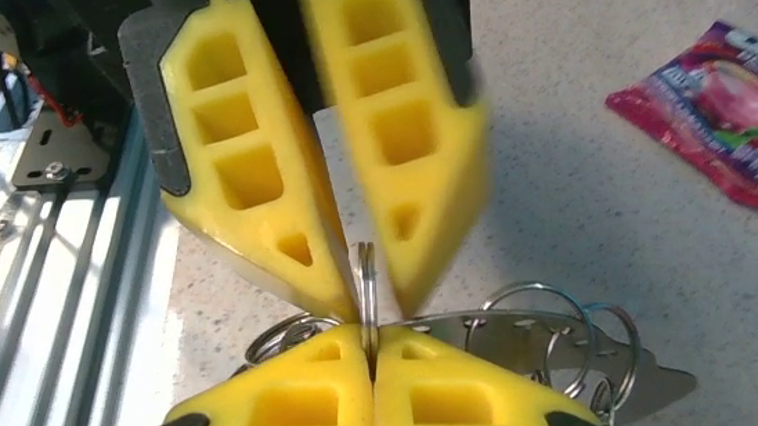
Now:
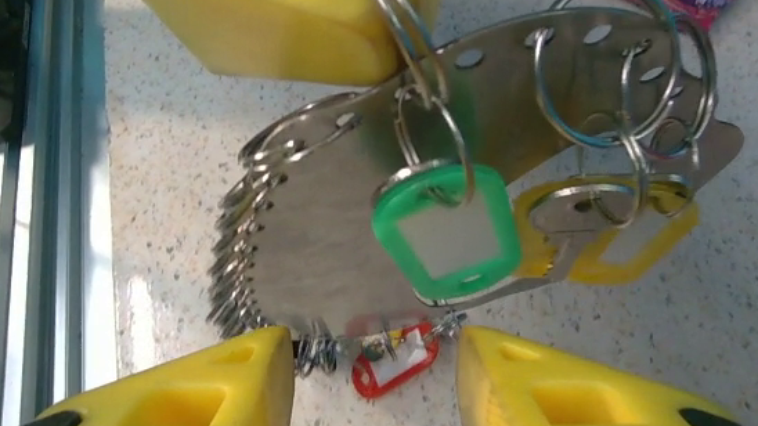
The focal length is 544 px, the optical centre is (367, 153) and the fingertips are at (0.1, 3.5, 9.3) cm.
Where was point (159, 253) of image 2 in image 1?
[207, 323]
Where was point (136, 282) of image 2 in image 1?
[181, 347]
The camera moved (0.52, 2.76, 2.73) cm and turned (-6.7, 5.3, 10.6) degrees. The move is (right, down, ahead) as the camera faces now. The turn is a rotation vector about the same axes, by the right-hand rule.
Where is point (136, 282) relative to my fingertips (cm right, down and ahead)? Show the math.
Same point in image 1: (181, 347)
Lens distortion: small
Without the rotation = (181, 347) rotated by (6.7, -5.3, -10.6) degrees = (165, 318)
Shift in y = 318 - 282 = 36 px
Pixels from centre = 318 - 153 = 165 px
Depth = (focal length * move down - pixels from centre * move ahead) / shift = (544 * 2.76 - 165 * 2.73) / 36 = (1501.44 - 450.45) / 36 = 1050.99 / 36 = 29.2 cm
Right of the camera = (x - centre x) * depth / focal length = (136 - 367) * 29.2 / 544 = -12.4 cm
Down from the camera = (y - centre y) * depth / focal length = (282 - 153) * 29.2 / 544 = 6.9 cm
Offset = (right, down, depth) - fingertips = (-12.4, 6.9, 29.2) - (0.1, 3.5, 9.3) = (-12.5, 3.4, 19.9) cm
Between the fingers? no
